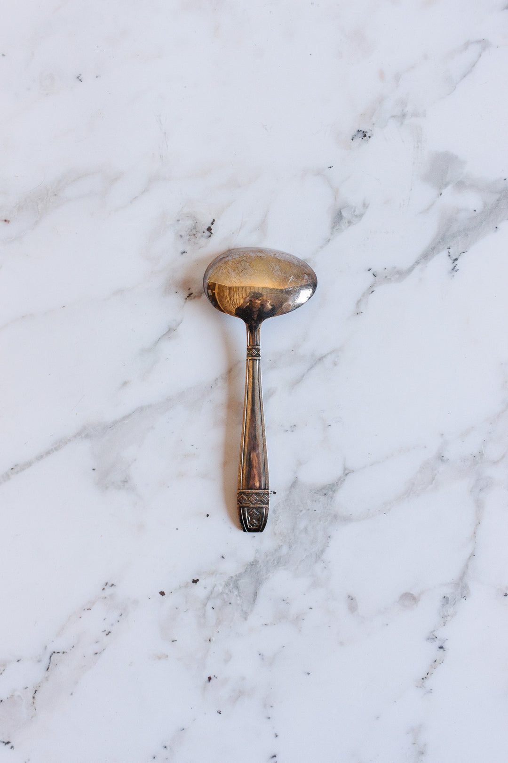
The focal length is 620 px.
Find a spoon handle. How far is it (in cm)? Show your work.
Location: (254, 446)
Edge pixels: (254, 531), (255, 329)
Size in the image = √((255 - 254)² + (531 - 329)²) = 202 px
True size ≈ 12.1 cm
Depth = focal length · true size / size in the image = 620 · 12.1 / 202 = 37.1 cm
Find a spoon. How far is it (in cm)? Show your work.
Location: (255, 303)
Edge pixels: (250, 531), (259, 250)
Size in the image = √((259 - 250)² + (531 - 250)²) = 281 px
True size ≈ 16.8 cm
Depth = focal length · true size / size in the image = 620 · 16.8 / 281 = 37.1 cm
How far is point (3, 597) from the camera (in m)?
0.374
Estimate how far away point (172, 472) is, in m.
0.382
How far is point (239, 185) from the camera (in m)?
0.387
